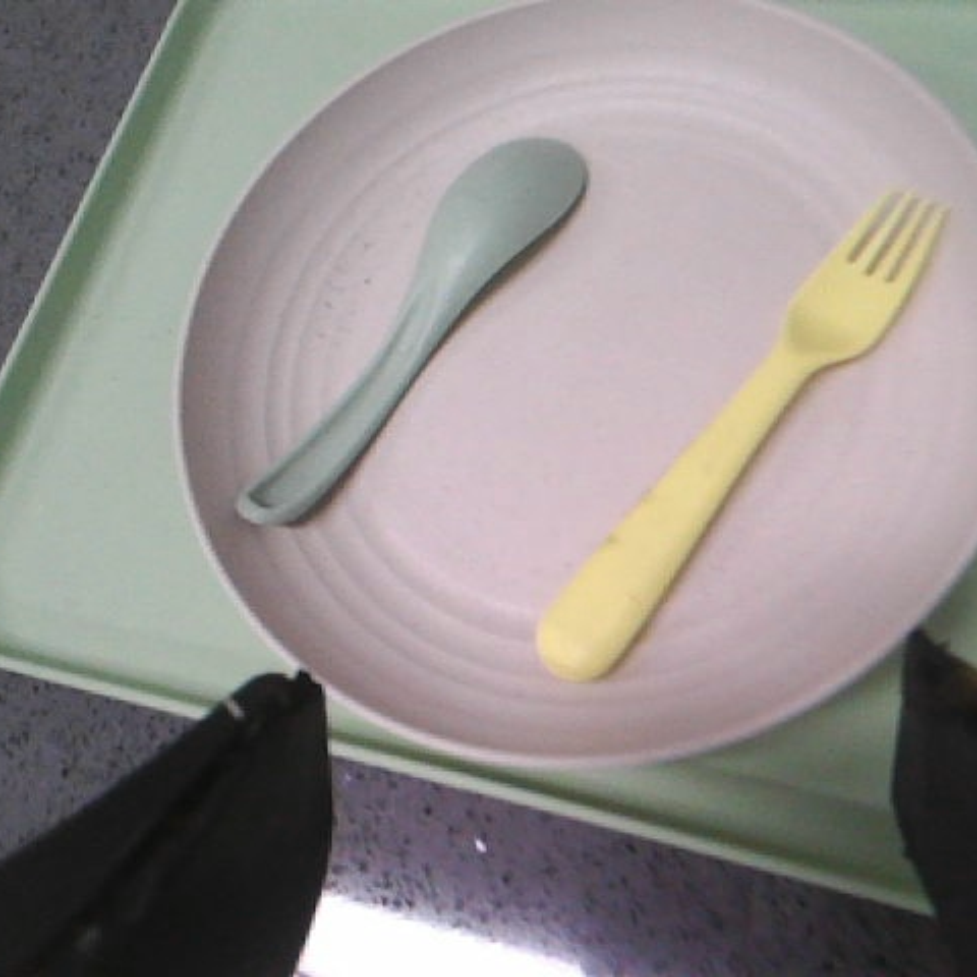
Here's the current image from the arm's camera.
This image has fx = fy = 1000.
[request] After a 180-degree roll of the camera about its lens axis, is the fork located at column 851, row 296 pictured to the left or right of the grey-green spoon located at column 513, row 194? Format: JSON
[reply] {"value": "left"}
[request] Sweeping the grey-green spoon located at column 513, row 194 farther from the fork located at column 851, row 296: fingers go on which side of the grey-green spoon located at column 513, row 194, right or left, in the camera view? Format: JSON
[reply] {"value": "right"}
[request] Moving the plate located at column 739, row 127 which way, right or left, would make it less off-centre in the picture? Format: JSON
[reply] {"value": "left"}
